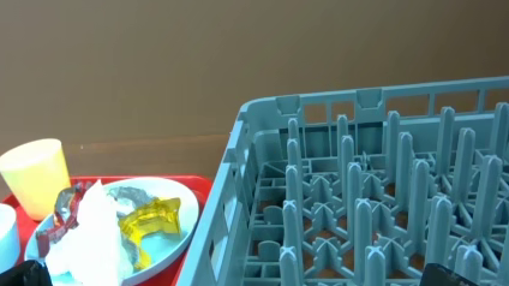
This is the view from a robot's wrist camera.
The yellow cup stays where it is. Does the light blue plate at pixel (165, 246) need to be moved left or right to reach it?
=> Left.
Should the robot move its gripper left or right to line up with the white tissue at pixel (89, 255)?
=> Left.
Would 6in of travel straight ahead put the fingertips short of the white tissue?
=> Yes.
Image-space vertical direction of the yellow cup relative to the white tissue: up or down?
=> Up.
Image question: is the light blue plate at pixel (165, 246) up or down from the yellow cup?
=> Down.
